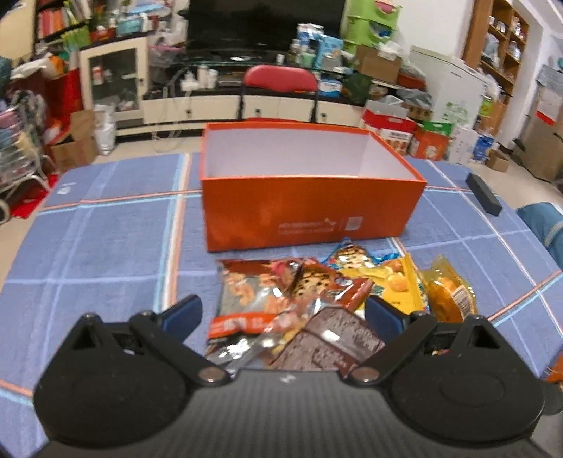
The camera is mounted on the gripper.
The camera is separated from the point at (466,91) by 1.487 m.
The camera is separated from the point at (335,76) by 1.424 m.
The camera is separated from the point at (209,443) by 0.038 m.
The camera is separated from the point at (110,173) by 0.414 m.
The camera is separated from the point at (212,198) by 0.260 m.
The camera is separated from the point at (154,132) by 1.323 m.
